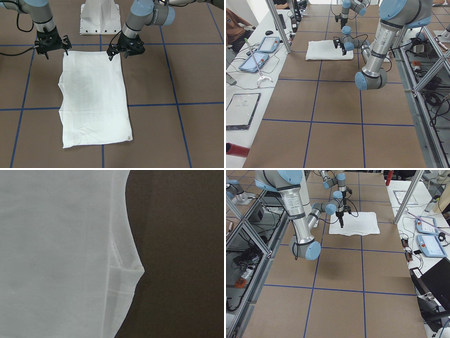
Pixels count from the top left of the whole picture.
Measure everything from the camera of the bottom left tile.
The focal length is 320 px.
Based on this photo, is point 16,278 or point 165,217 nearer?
point 16,278

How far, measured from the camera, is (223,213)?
30.5 cm

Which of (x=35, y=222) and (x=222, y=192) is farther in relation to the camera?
(x=222, y=192)

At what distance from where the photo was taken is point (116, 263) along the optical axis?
28.6 centimetres

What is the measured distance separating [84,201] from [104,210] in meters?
0.021

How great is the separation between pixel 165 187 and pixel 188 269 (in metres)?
0.079

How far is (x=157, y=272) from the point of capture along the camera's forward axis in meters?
0.293

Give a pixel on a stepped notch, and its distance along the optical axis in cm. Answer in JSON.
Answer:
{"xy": [129, 268], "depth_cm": 28.7}

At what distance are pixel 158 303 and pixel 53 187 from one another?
5.60 inches

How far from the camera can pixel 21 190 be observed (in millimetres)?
282

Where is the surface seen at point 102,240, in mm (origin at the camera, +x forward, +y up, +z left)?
(288, 12, 9)

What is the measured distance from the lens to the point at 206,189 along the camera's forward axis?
1.000 ft

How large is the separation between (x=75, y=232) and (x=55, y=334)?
0.093 metres

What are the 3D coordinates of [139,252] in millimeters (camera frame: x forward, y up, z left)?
(292, 2, -25)

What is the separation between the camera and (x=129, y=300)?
0.933 feet

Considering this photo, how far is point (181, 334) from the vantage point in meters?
0.290

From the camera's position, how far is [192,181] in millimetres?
304
